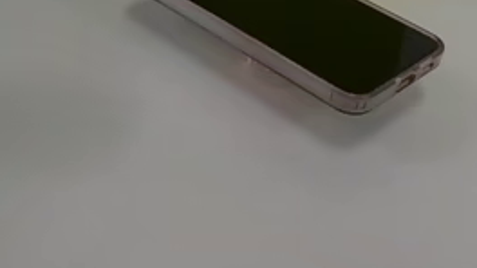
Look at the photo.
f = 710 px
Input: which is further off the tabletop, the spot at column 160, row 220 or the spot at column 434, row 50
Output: The spot at column 434, row 50.
